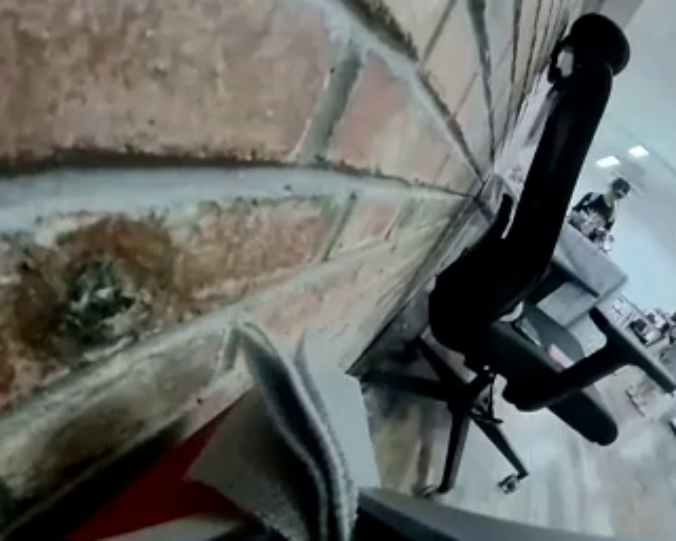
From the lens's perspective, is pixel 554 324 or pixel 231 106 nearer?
pixel 231 106

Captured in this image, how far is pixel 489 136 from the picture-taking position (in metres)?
0.51

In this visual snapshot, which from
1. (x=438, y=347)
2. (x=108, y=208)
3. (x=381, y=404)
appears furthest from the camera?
(x=438, y=347)

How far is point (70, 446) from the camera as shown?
0.08 m

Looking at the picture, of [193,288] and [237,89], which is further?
[193,288]

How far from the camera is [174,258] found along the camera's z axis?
0.285 ft

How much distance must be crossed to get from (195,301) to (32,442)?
0.07 m

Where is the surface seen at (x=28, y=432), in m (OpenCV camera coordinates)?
(-0.088, 0.042, 0.059)

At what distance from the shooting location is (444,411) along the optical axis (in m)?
1.07

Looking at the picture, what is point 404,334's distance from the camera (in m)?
1.39

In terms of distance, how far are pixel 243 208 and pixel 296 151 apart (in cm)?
2.8

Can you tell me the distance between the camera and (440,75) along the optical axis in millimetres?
179

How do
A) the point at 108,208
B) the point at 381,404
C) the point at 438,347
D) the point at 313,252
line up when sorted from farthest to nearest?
the point at 438,347 > the point at 381,404 > the point at 313,252 > the point at 108,208

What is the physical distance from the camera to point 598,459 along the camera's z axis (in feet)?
4.25

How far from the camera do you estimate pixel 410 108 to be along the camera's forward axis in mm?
173

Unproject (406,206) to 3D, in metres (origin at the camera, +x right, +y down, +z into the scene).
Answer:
(0.063, -0.060, 0.297)

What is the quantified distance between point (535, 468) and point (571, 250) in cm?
86.4

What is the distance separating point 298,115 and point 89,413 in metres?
0.12

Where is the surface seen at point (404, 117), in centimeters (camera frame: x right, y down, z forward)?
(3.6, -8.5, 17.2)

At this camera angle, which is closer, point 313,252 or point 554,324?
point 313,252

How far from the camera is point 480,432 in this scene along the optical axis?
3.514 ft

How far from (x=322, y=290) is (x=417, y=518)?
175mm

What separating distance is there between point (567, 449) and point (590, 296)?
34.04 inches
